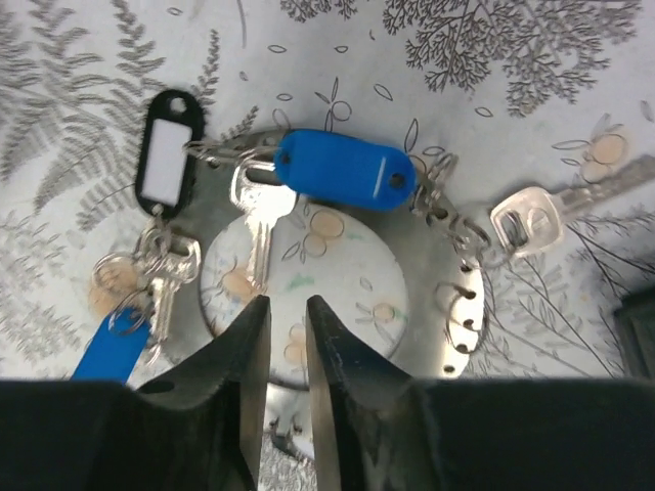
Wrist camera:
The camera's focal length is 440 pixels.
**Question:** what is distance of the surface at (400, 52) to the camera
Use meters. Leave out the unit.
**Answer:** 0.144

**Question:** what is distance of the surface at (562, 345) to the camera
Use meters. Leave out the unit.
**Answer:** 0.176

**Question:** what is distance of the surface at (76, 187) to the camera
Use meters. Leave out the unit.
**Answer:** 0.175

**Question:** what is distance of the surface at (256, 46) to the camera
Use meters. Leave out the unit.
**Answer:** 0.148

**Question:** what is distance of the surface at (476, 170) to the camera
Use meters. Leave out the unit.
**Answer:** 0.156

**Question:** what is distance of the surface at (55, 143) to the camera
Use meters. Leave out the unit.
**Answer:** 0.169

